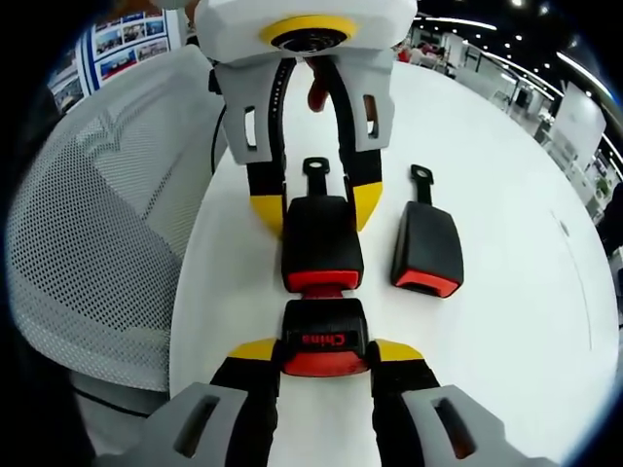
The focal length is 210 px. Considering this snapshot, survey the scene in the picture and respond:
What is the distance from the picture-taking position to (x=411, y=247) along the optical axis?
0.447 feet

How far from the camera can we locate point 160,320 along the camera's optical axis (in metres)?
0.136

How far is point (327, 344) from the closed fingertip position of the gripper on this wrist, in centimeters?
2.3

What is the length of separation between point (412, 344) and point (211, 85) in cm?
21.6

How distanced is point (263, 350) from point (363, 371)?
5.5 cm

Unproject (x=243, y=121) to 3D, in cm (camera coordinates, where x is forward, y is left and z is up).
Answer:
(9.9, 4.2, 6.9)

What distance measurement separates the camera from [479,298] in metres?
0.140

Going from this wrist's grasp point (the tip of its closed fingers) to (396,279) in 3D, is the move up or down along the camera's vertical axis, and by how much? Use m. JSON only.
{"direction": "up", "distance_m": 0.034}

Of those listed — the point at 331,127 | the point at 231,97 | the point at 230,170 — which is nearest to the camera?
the point at 231,97

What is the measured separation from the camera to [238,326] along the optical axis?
0.135 m

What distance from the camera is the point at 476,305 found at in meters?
0.137

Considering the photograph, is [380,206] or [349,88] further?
[380,206]

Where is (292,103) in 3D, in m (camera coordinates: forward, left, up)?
(0.350, 0.050, 0.279)

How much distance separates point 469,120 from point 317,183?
1.769 ft

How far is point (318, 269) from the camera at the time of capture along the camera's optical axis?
12.9 cm

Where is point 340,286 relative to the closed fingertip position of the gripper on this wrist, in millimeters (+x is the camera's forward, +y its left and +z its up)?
(12, -12, 31)

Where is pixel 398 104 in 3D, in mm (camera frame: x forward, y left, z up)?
(368, -185, 311)

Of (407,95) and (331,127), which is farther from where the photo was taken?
(407,95)

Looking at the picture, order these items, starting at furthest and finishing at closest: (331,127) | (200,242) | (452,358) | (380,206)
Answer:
(331,127) → (380,206) → (200,242) → (452,358)

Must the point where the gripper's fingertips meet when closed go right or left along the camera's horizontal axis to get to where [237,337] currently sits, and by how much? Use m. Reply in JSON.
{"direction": "left", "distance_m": 0.062}

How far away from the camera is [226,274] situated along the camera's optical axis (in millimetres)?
157

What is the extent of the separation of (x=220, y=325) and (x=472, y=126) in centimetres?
62.7

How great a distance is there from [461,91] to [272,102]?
3.647 ft

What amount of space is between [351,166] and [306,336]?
0.355 feet

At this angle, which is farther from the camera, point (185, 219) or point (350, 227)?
point (185, 219)

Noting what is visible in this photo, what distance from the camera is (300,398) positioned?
0.108m

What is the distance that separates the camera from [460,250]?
0.441 ft
